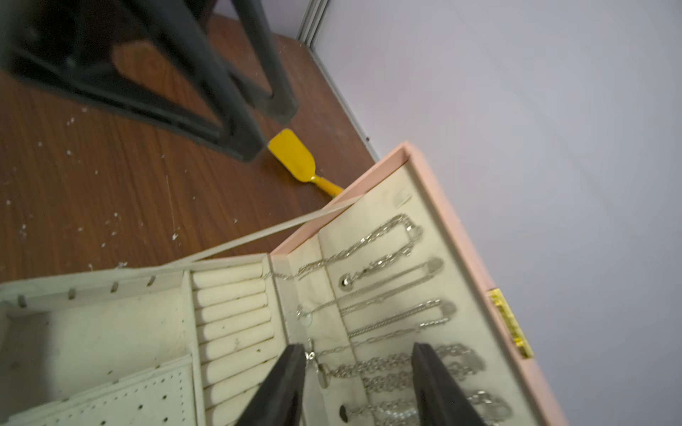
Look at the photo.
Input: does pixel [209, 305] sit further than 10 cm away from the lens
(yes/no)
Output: yes
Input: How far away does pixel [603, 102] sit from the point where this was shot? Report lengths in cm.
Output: Around 33.2 cm.
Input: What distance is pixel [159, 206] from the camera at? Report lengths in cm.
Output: That's 29.3 cm.
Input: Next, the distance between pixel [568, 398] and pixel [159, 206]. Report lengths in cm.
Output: My estimate is 69.8 cm.
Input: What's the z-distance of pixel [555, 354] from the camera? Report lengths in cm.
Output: Maybe 41.3 cm.
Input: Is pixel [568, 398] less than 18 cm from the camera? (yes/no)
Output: no
